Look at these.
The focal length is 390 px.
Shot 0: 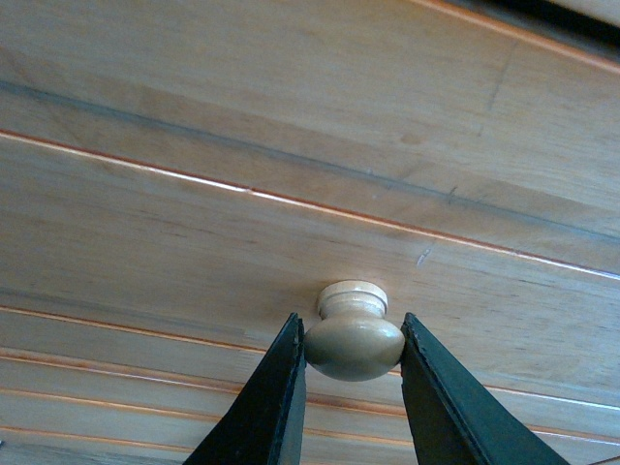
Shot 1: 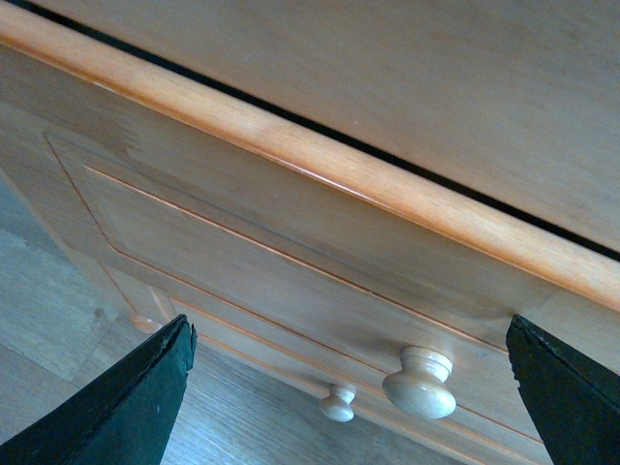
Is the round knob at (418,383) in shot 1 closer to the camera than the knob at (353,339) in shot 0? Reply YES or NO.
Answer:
NO.
